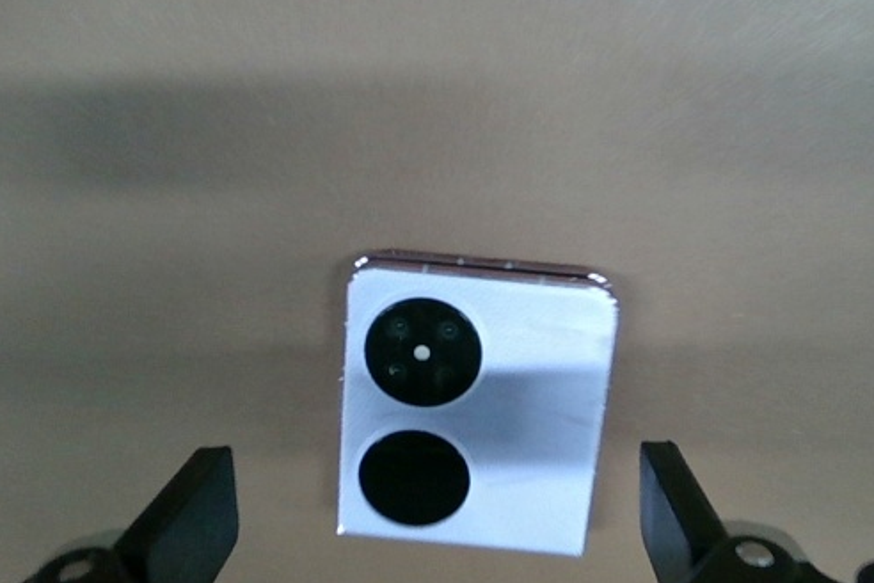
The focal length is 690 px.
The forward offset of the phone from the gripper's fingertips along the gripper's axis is 2.4cm.
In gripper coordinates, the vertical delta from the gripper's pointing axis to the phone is 1.6cm up.
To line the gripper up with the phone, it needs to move 0.9cm to the right.
